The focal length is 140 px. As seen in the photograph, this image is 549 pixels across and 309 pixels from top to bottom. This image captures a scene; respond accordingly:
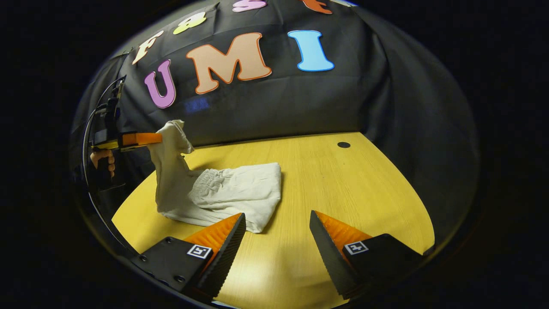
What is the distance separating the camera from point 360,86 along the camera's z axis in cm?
46.3

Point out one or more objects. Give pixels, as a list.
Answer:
- black cloth wall (386, 99)

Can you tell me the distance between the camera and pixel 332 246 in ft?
0.25

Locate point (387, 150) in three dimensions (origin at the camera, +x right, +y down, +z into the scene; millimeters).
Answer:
(673, -51, 612)

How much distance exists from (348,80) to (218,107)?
61.3cm

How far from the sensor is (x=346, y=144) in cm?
52.4

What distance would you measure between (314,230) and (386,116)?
765 mm

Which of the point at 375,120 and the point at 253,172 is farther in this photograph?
the point at 375,120

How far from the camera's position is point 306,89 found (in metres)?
0.51

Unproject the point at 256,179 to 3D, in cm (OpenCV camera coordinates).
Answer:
(-5.1, 6.9, 38.0)

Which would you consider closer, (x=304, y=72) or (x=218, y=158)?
(x=304, y=72)

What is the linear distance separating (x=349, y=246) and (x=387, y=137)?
813mm

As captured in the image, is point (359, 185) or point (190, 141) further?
point (190, 141)

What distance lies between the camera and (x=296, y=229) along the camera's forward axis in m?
0.25

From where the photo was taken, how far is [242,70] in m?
0.45

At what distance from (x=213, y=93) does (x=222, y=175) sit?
0.41 meters

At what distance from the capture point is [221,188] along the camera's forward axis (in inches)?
15.07

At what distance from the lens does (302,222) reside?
0.26 m
